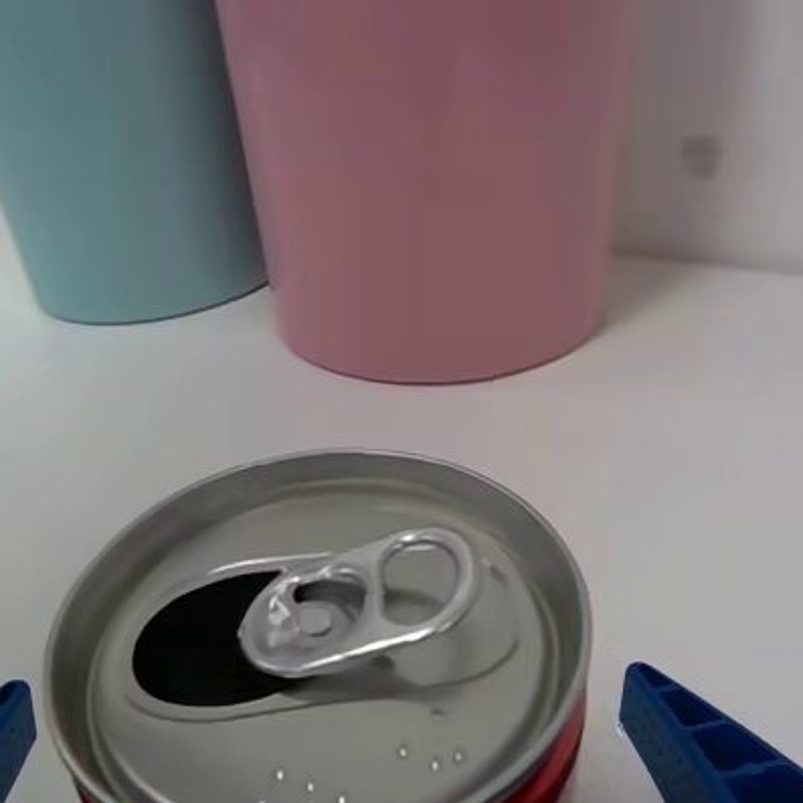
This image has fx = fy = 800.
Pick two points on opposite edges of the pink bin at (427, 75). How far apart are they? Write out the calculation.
Real size ~ 13.6 cm
Edge pixels: (237, 100), (621, 100)
Size in the image = 621 - 237 = 384 px
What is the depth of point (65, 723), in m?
0.072
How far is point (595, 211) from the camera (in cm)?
28.9
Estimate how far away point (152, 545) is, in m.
0.092
